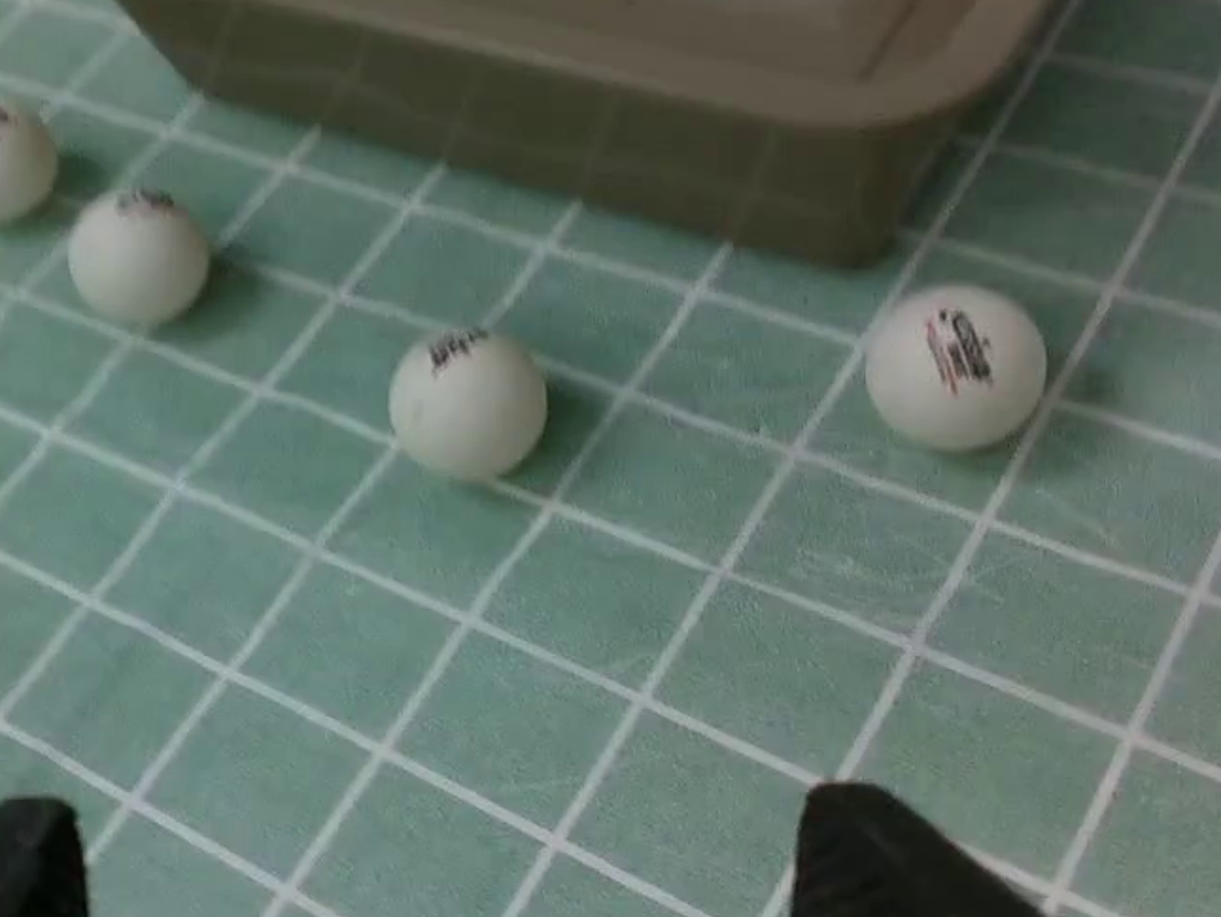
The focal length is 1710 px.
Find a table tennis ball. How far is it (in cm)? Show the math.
Location: (957, 346)
Edge pixels: (956, 286), (956, 450)
Size in the image = 450 - 286 = 164 px
Real size ~ 3.8 cm
Distance from the camera = focal length * real size / size in the image = 1710 * 3.8 / 164 = 39.6 cm
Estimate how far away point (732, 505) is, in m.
0.42
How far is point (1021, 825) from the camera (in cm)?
35.9
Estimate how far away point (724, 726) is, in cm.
38.7
